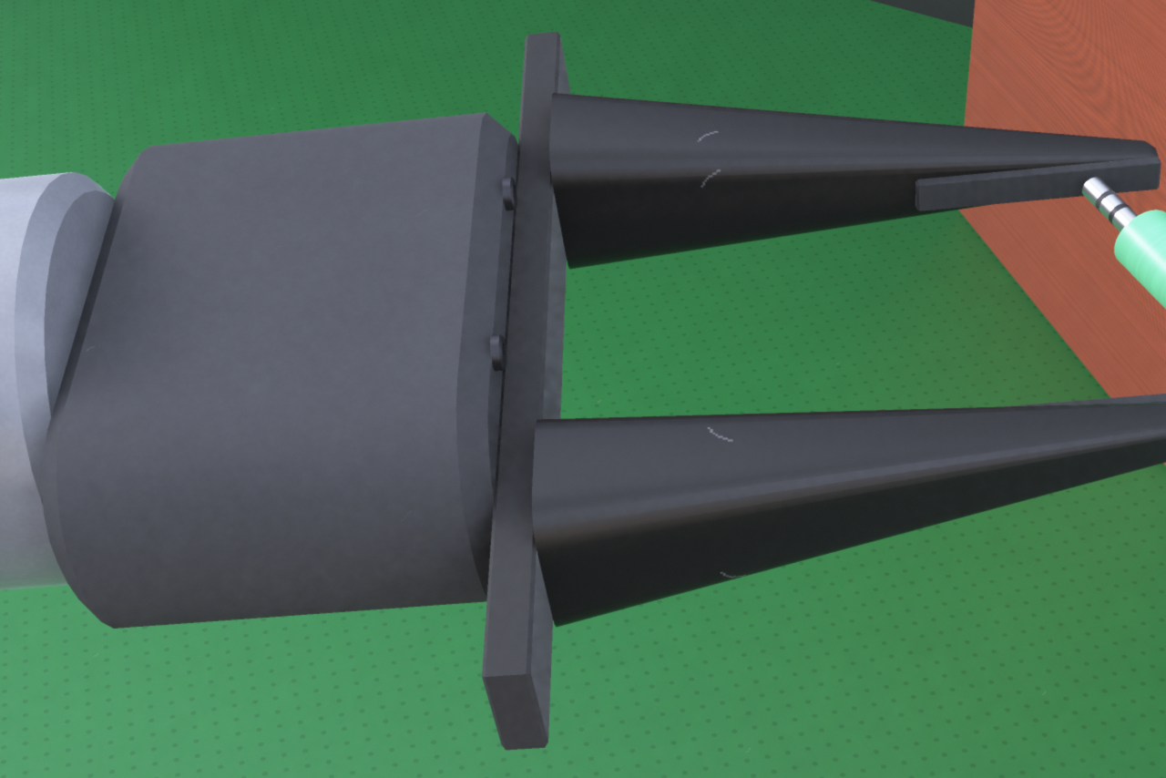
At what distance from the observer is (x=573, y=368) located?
2102mm

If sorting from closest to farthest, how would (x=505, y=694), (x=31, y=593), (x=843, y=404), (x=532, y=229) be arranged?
(x=505, y=694) < (x=532, y=229) < (x=31, y=593) < (x=843, y=404)

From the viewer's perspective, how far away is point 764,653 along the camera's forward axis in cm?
172.3

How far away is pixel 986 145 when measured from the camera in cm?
29.8

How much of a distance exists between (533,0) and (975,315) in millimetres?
1029

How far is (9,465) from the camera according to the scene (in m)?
0.268

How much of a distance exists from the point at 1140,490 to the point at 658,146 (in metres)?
1.687

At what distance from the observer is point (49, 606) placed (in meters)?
1.806

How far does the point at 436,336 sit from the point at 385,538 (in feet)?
0.093

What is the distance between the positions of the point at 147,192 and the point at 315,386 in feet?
0.181

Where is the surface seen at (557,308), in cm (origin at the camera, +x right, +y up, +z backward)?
(-0.4, 1.2, -29.5)

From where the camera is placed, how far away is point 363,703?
1.687 meters

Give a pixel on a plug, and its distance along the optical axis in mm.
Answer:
(1134,238), 282 mm

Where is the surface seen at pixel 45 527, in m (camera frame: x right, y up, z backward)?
(-0.075, -0.019, -0.274)

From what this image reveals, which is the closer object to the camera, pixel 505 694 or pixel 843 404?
pixel 505 694

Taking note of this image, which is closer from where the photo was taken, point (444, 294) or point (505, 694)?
point (505, 694)

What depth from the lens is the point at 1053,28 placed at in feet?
6.616

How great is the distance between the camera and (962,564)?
1.815 m
